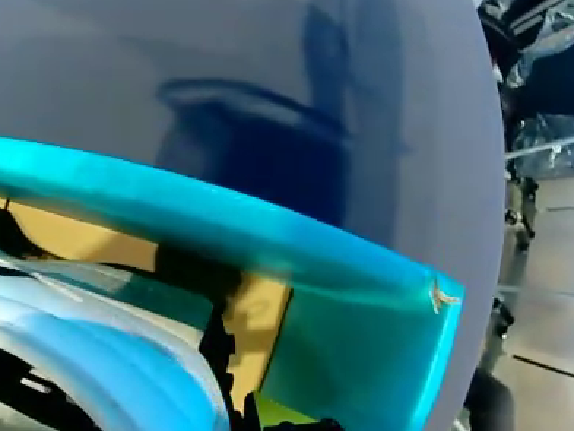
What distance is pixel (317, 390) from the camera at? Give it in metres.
0.121 metres
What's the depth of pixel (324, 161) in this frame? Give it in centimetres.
23.0 centimetres
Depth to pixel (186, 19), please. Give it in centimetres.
21.8 centimetres
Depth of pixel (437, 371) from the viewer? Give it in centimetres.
7.1 centimetres
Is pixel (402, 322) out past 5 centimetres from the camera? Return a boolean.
true
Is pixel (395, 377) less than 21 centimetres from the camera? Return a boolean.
true
